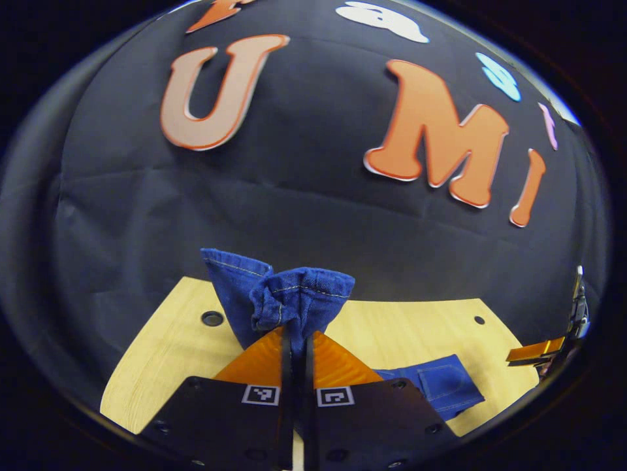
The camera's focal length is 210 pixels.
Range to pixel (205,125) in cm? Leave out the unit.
30.4
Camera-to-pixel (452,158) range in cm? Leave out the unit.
32.3
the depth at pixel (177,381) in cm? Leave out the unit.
22.2
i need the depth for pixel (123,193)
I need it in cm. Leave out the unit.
33.2
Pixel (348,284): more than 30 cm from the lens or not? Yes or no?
no
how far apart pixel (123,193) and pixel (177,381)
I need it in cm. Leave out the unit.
47.6
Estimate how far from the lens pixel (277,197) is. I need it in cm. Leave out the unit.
40.6
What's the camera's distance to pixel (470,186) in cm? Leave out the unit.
35.0
